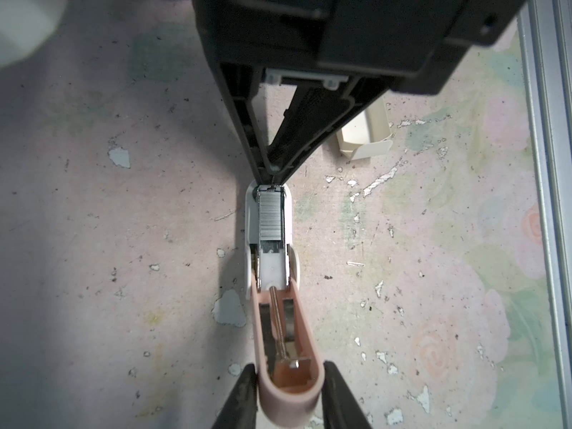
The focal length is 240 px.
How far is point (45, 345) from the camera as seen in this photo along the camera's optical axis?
117mm

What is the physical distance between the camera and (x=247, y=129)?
0.100 metres

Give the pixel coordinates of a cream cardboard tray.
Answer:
(363, 137)

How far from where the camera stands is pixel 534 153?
0.665 ft

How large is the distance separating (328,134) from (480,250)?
0.157m

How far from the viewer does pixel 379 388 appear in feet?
0.484

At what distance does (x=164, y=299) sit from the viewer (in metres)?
0.131

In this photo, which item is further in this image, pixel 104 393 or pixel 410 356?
pixel 410 356

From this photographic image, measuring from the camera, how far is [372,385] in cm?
14.7

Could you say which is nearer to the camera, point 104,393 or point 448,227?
point 104,393

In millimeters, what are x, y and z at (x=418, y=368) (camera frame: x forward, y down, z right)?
(155, 97, 90)

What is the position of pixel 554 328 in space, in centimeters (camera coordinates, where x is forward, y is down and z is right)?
(18.3, 8.5, 21.5)

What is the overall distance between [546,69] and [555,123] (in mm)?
45

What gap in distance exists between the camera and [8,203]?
123 millimetres

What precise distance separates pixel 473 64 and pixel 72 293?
1.017 ft

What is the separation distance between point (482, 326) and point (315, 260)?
13.7 cm

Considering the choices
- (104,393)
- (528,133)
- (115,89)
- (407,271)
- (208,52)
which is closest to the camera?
(208,52)

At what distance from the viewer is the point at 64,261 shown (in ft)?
0.408
